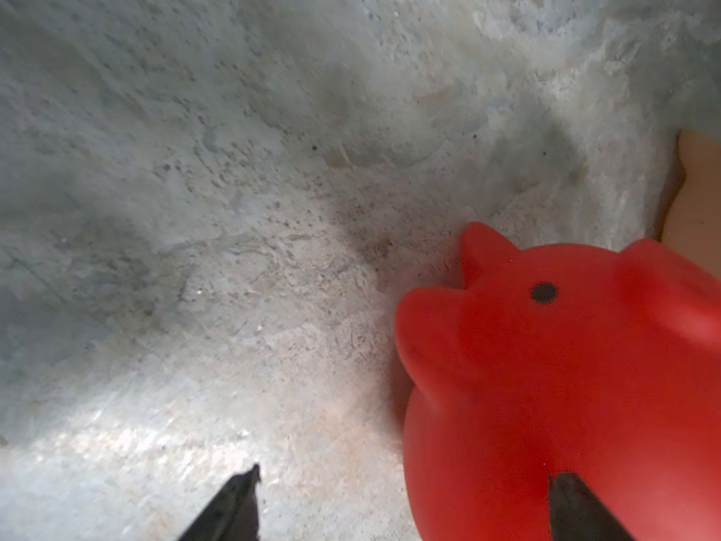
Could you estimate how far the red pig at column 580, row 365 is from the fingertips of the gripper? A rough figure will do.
The distance separating the red pig at column 580, row 365 from the fingertips is 5 cm.
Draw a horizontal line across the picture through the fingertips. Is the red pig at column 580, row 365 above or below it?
In the picture, the red pig at column 580, row 365 is above the fingertips.
